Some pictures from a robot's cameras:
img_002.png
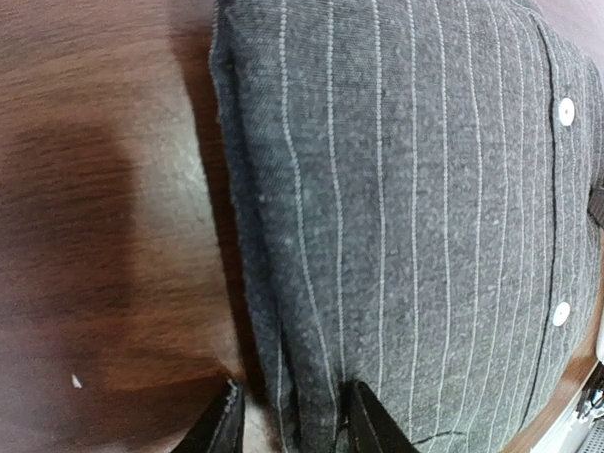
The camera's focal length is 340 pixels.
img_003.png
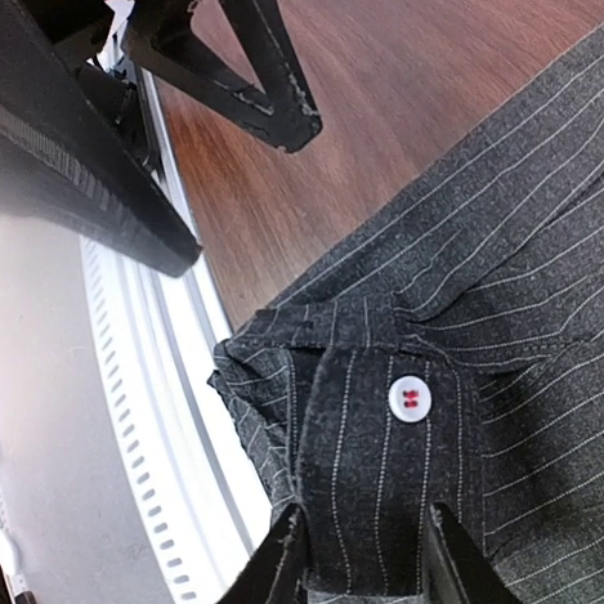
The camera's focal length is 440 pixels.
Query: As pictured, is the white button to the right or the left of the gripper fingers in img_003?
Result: right
